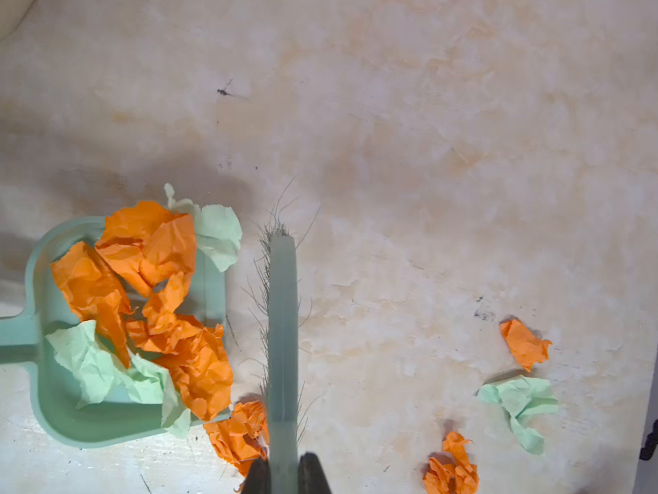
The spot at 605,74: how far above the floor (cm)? The spot at 605,74 is 0.0 centimeters above the floor.
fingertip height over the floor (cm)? To bring its tips level with the floor, the hand must descend 20.8 centimeters.
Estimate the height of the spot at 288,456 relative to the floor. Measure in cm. The spot at 288,456 is 21.5 centimeters above the floor.
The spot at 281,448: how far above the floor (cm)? Relative to the floor, the height of the spot at 281,448 is 21.3 centimeters.
